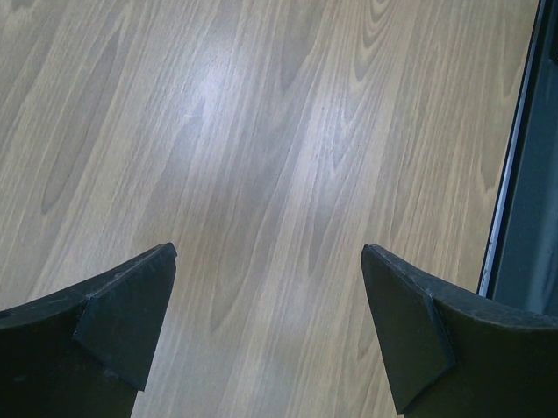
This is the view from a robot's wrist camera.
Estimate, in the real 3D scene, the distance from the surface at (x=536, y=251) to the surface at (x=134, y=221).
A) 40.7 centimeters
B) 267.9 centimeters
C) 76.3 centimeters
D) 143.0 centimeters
A
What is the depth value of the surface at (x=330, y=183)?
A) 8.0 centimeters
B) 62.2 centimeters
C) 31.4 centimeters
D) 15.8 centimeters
C
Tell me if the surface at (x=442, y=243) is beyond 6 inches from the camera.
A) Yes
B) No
A
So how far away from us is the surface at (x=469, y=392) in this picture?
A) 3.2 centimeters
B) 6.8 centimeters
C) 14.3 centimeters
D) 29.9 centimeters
B
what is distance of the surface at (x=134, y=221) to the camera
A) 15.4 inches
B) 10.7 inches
B
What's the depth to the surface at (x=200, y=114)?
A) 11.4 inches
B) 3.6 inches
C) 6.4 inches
A
